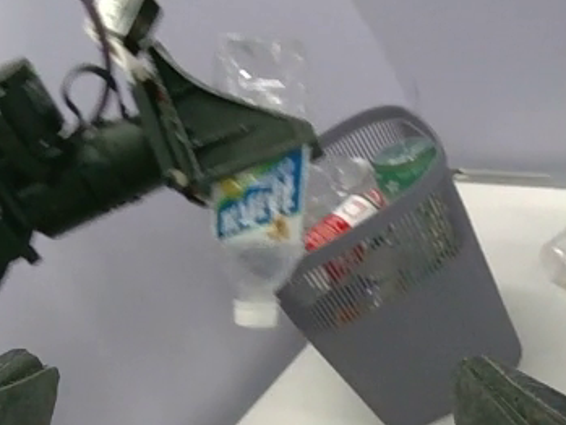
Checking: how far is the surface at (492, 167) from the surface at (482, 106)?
about 13.1 cm
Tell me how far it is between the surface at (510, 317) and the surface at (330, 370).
about 26.4 cm
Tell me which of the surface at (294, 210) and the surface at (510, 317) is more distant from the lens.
the surface at (510, 317)
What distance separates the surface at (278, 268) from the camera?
about 47.6 cm
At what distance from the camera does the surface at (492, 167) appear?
about 118.4 cm
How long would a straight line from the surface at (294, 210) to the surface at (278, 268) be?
about 4.2 cm
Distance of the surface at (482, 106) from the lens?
about 109.7 cm
